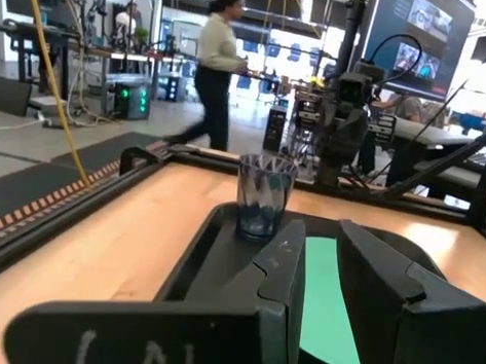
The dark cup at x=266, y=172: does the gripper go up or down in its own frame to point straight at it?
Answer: Move the gripper down.
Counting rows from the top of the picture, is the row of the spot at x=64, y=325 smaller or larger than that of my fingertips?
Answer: The row number is larger for the spot at x=64, y=325.
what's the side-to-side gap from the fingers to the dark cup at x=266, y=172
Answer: About 4.2 cm left.
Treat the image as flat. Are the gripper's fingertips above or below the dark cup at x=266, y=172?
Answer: The gripper's fingertips appear below the dark cup at x=266, y=172 in the image.
